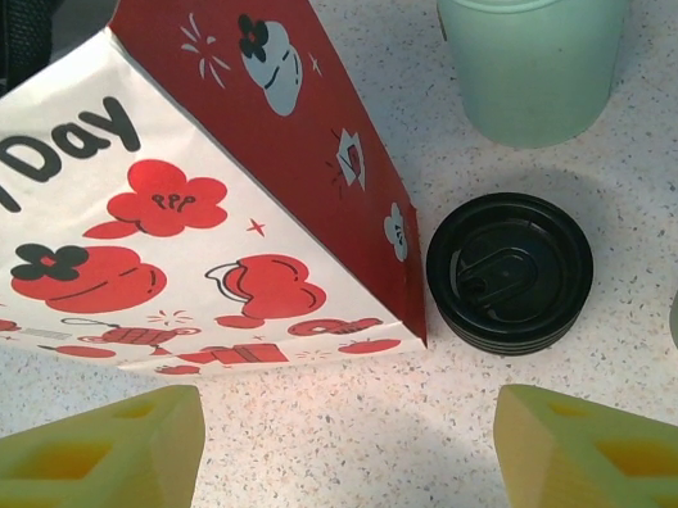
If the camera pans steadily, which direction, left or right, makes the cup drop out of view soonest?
left

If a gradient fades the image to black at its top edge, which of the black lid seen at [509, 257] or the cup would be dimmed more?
the cup

